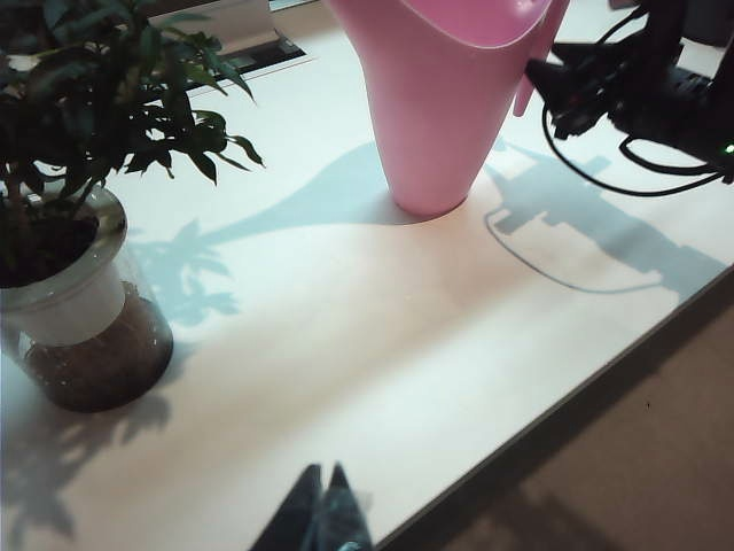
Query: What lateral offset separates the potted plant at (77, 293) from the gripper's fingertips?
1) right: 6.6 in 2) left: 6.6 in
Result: 2)
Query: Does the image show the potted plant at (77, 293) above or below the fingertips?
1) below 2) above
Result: 2)
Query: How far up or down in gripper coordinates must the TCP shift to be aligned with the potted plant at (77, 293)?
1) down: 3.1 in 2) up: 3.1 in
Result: 1)
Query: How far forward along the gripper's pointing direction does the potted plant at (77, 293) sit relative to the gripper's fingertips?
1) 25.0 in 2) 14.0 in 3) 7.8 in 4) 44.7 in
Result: 3)
